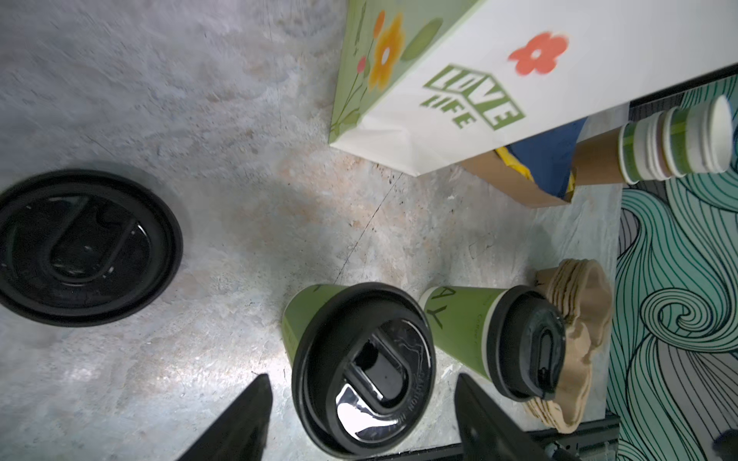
Prompt: How far are the gripper fingertips from the lid at (359, 378) in m? Number only.
Response: 0.034

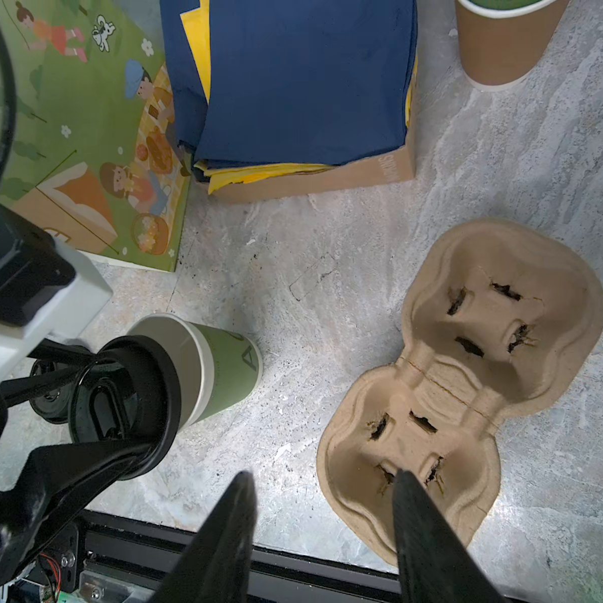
Prompt: How far are the gripper fingertips from the green cup in m? Number only.
Response: 0.197

